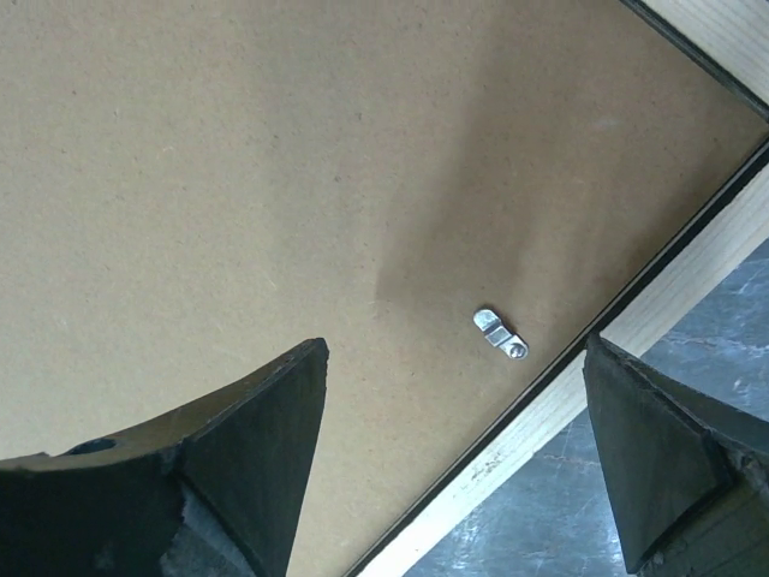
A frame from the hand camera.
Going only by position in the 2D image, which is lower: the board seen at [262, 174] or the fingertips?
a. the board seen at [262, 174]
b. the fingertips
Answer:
b
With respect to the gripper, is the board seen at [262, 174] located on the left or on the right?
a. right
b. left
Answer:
b
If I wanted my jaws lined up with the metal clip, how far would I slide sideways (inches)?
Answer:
0.6 inches right
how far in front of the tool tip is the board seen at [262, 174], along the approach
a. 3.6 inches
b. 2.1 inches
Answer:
b
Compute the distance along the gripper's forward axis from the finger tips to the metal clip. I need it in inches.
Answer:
0.8 inches
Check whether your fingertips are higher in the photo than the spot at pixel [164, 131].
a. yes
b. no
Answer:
b
